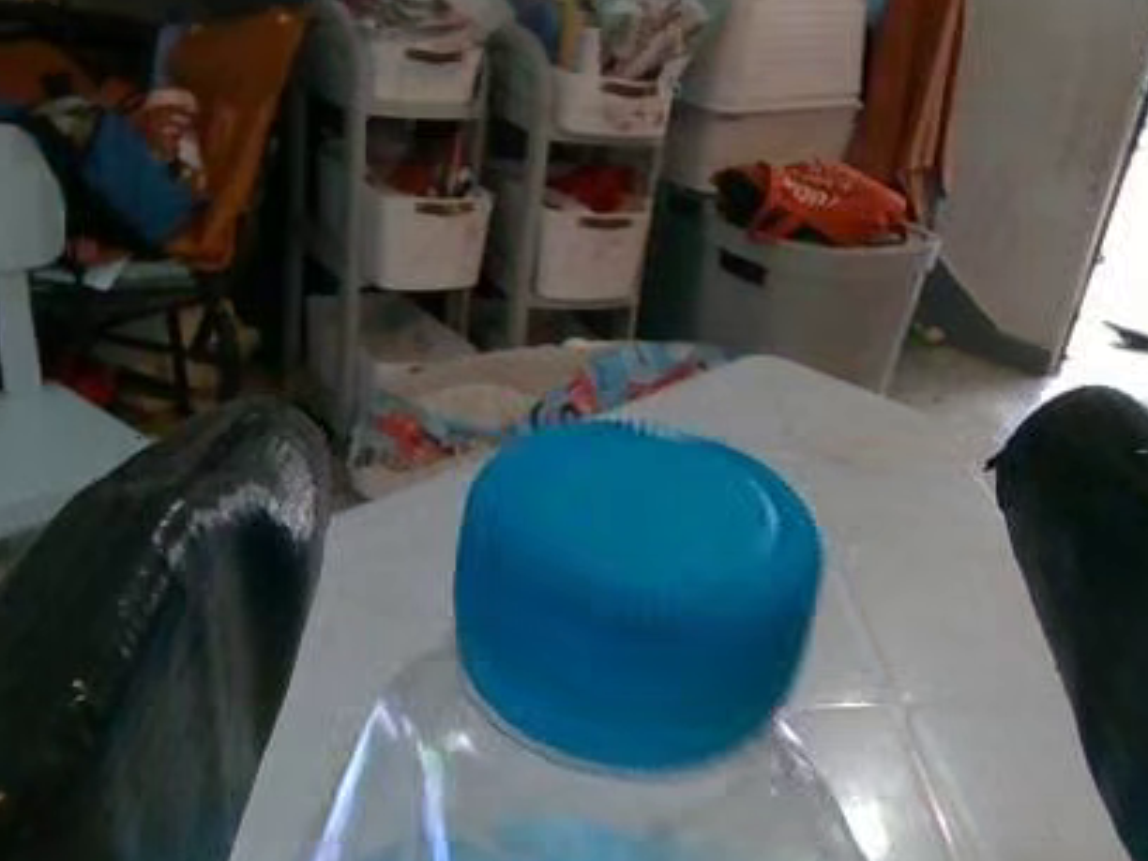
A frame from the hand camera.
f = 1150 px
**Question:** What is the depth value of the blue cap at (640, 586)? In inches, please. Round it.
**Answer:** The blue cap at (640, 586) sits about 3 in away.

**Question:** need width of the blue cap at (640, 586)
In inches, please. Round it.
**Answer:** Around 1 in across.

